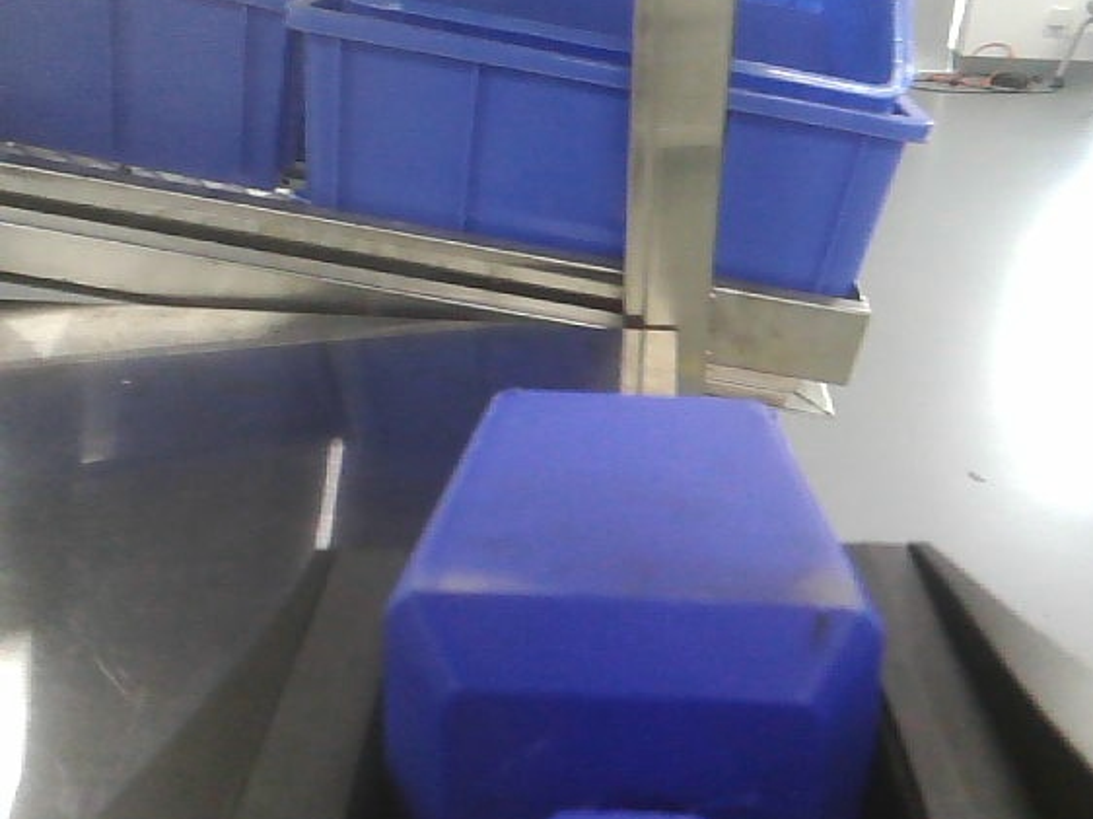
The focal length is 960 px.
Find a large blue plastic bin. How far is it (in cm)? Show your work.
Pixel: (633, 623)
Edge pixels: (387, 620), (878, 620)
Apparent span = 878 - 387 = 491 px
Real span ≈ 3.9 cm
Distance = focal length · real span / apparent span = 960 · 3.9 / 491 = 7.6 cm
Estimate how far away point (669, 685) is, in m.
0.072
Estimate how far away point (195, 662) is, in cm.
40.9
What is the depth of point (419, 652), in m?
0.074
